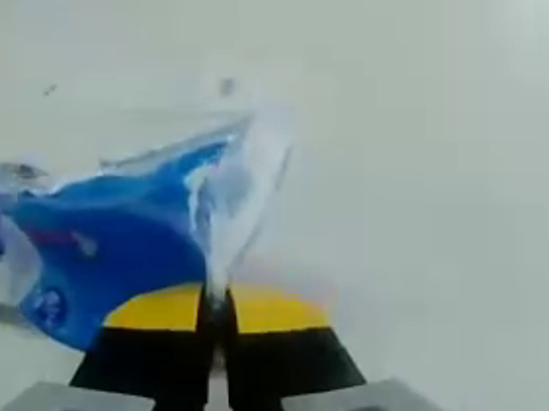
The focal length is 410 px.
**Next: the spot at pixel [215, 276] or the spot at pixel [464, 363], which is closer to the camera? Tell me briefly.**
The spot at pixel [215, 276].

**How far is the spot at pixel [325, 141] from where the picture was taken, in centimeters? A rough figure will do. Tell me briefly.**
Close to 30 centimeters.

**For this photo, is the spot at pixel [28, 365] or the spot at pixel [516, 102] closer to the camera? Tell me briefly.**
Should be the spot at pixel [28, 365].

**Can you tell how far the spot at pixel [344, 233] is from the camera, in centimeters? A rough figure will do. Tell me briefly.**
Maybe 25 centimeters.

